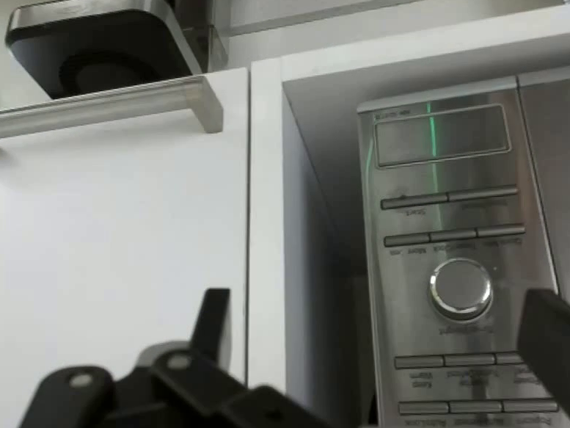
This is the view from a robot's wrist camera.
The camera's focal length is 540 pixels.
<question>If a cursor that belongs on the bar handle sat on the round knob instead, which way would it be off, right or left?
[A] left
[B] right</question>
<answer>B</answer>
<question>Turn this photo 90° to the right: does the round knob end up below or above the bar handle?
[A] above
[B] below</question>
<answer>B</answer>
